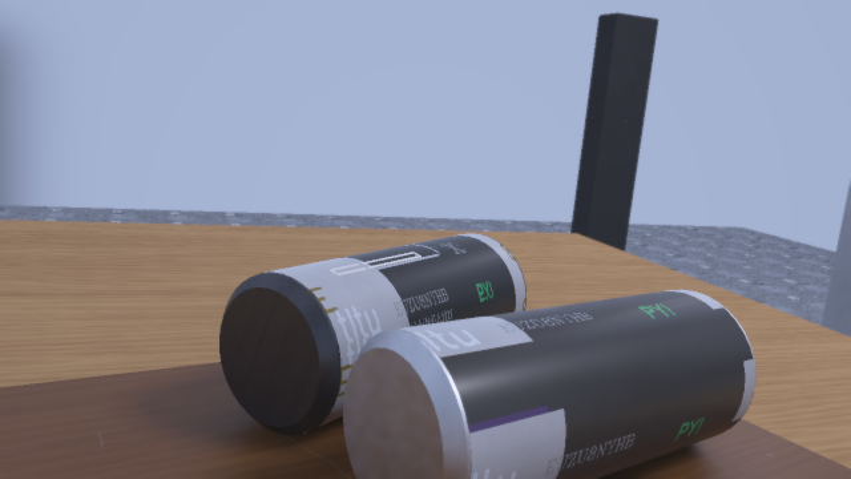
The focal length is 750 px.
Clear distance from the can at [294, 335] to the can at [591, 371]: 1.2 cm
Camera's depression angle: 11°
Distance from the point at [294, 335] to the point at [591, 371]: 8.9 cm
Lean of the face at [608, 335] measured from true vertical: 59°
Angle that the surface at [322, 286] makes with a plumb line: 65°
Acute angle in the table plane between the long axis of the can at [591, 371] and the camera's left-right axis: 37°
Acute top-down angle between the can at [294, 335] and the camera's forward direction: 33°
